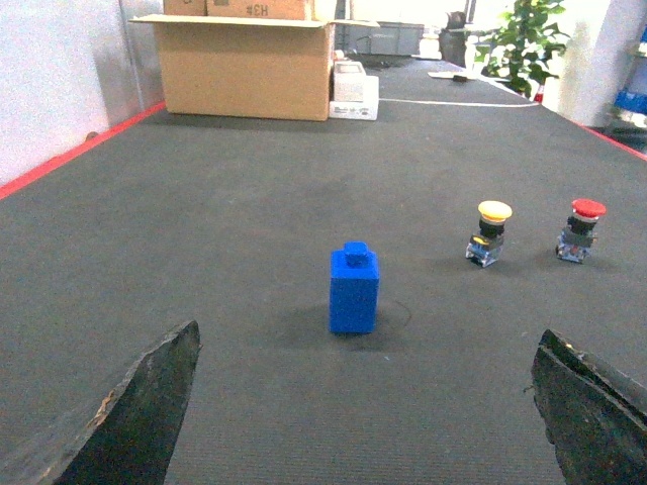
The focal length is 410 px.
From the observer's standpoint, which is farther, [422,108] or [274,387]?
[422,108]

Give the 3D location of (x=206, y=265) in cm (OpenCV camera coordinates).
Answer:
(-16.2, 1.7, 52.1)

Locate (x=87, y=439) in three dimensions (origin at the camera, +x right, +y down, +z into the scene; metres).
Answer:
(-0.038, 0.029, 0.063)

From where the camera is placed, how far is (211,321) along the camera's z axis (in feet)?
1.404

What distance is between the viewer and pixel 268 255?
54.4 centimetres

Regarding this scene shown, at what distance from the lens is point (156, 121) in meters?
1.097

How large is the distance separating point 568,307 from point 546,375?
43.1 centimetres

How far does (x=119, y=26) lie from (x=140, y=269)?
88.8 cm

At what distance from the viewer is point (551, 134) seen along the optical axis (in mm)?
1136

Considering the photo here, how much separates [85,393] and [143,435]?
1.080 feet

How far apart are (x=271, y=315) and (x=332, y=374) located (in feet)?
0.335

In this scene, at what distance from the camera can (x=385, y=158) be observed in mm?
910

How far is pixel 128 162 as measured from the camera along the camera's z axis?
834 millimetres

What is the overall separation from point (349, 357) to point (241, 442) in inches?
4.90

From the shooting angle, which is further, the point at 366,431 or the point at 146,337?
the point at 146,337

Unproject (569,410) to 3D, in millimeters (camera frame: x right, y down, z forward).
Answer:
(50, 34, 86)

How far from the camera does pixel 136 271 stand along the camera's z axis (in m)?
0.502

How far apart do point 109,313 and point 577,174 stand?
90.3cm

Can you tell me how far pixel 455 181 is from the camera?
0.803 m

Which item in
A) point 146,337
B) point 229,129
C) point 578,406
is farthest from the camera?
point 229,129

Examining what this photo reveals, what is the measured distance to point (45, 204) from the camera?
0.656m

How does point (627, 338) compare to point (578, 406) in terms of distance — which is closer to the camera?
point (578, 406)

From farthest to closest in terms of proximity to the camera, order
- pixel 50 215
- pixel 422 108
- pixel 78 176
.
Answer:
pixel 422 108, pixel 78 176, pixel 50 215
